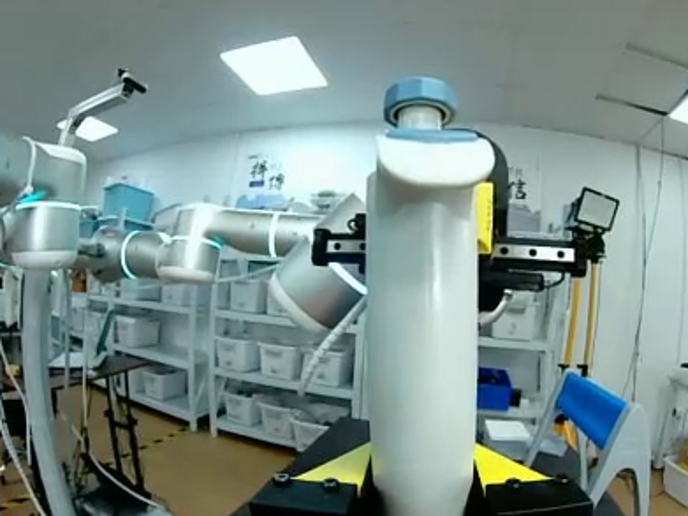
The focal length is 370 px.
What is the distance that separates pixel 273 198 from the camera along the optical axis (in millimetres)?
3174

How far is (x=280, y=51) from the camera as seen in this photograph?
2.12 metres

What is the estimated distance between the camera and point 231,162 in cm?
340.6

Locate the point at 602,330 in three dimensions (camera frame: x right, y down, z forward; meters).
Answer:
(1.898, 0.494, 2.226)

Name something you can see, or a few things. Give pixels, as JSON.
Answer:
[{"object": "pipette", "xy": [426, 358]}]

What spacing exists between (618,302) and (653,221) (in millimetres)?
773

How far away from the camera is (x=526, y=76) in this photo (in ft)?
6.56

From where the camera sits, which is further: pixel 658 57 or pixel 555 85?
pixel 555 85

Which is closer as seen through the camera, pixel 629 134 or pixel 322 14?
pixel 322 14

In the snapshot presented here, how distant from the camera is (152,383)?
111.47 inches

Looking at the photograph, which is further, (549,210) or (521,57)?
(549,210)

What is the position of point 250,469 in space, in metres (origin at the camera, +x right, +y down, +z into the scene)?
(-0.655, 1.283, 2.031)

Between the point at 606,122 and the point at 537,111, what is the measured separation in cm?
55.6

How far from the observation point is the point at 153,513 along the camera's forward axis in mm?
965

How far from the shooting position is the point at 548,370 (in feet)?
7.14

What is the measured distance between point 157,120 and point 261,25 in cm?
181.6

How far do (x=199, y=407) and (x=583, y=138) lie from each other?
380.5 centimetres

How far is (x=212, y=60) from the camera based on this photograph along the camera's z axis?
7.395ft
